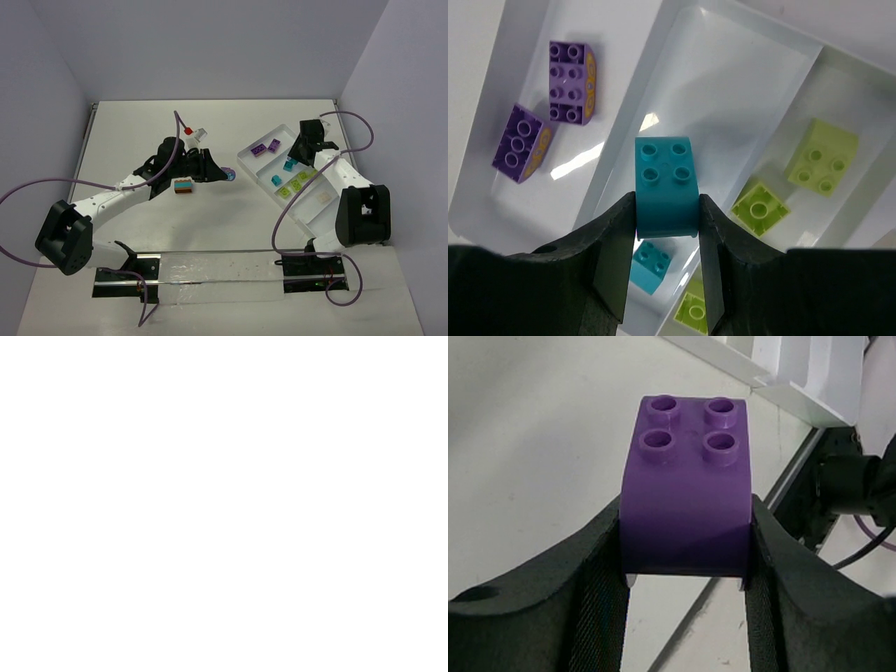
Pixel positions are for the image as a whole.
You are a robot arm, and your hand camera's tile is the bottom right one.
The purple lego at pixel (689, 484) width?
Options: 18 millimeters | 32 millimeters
32 millimeters
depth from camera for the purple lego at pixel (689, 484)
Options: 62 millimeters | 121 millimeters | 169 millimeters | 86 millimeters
121 millimeters
